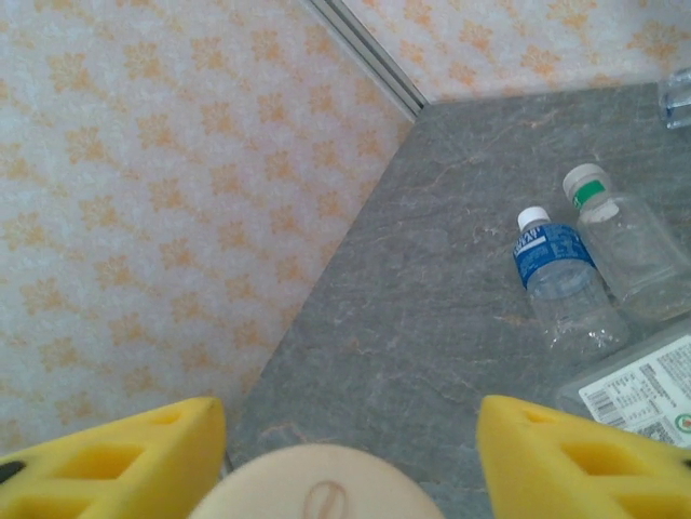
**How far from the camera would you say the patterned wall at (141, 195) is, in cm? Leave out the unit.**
62.9

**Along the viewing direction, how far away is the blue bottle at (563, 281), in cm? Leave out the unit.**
36.5

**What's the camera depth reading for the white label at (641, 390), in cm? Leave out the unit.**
29.2

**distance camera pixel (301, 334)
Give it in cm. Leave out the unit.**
70.7

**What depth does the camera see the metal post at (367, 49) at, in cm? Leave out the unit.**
73.7

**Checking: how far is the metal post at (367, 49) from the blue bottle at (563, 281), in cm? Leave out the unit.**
55.7

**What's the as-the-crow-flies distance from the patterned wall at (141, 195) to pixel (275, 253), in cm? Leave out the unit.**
23.9

